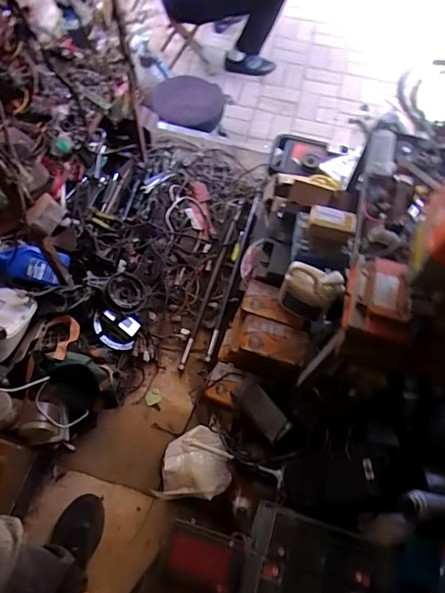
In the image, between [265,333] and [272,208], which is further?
[272,208]

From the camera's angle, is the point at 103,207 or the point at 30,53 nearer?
the point at 30,53

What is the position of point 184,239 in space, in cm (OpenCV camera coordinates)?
(-11.9, -17.9, 140.6)

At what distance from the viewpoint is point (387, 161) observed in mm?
949

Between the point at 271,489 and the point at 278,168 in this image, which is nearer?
the point at 271,489

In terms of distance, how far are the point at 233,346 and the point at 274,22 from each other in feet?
4.343

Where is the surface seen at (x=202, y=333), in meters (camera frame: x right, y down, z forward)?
(-0.060, 0.112, 1.340)

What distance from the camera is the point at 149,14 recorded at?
194.7 cm

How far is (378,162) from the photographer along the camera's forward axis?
37.09 inches

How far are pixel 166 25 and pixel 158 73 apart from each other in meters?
0.215

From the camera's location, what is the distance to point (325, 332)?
3.754 ft

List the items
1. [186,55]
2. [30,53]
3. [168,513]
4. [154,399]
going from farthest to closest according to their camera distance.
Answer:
[186,55] → [154,399] → [168,513] → [30,53]

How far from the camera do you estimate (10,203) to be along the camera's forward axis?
0.896 m

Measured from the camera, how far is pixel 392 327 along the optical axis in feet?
2.472

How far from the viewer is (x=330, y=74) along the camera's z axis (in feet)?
6.245

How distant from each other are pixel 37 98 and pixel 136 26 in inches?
50.72

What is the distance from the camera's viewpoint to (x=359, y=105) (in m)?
1.881

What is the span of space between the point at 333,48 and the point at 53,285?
1.449 m

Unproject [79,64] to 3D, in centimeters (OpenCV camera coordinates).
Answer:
(-36.5, -59.3, 114.3)

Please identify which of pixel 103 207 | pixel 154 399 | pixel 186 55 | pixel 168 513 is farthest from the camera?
pixel 186 55

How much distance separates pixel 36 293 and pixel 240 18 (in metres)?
1.259

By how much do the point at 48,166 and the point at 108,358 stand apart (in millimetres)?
556

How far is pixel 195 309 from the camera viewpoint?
1.365 m
